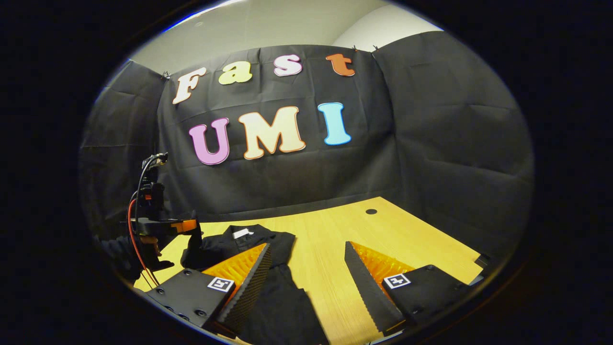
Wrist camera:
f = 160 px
Give the pixel coordinates of a yellow table.
Answer: (334, 239)
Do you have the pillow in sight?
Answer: nope
